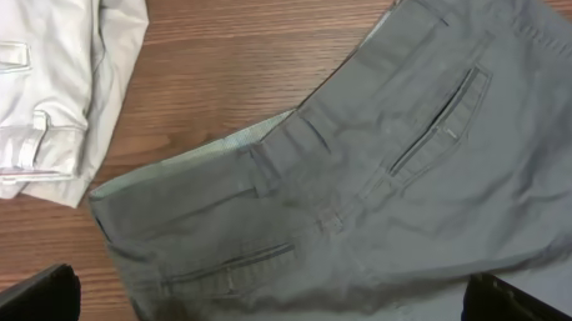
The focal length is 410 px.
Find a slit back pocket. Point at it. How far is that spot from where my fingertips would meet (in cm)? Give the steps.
Where the fingertips would meet: at (269, 288), depth ~ 9.5 cm
Slit back pocket: at (440, 139), depth ~ 38.3 cm
Forward = object depth - fingertip depth = 38.3 - 9.5 = 28.8 cm
Right of the fingertips ~ 15.8 cm
Down from the fingertips ~ -3.9 cm
Straight-line distance = sqrt(forward**2 + right**2 + down**2) = sqrt(28.8**2 + 15.8**2 + (-3.9)**2) = 33.1 cm
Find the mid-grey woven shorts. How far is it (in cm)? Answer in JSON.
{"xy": [467, 160], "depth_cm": 38.2}
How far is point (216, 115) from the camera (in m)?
0.386
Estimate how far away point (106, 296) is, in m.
0.383
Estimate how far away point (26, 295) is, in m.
0.076
